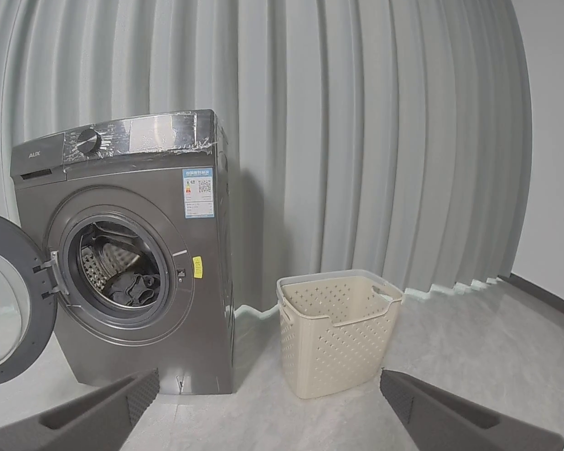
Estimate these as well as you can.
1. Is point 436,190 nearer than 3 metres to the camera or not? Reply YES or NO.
YES
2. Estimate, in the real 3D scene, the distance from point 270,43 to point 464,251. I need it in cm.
164.0 centimetres
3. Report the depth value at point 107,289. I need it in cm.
62.2 centimetres
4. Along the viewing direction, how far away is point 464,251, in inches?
53.4 inches
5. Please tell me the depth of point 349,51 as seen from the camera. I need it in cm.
97.7 centimetres
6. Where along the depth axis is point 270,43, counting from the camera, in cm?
91.0 centimetres
